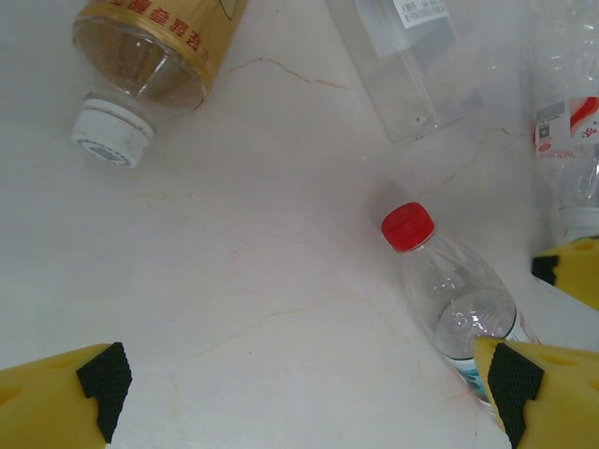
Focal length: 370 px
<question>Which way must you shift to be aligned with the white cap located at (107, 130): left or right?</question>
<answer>left</answer>
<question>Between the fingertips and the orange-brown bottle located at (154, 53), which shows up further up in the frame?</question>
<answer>the orange-brown bottle located at (154, 53)</answer>
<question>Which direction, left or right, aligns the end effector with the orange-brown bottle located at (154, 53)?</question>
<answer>left</answer>
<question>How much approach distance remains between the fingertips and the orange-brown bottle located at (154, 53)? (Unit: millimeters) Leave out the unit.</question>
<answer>102</answer>
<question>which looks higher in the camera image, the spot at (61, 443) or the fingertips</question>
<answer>the fingertips</answer>
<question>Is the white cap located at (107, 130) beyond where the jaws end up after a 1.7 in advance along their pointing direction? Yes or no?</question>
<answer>yes</answer>
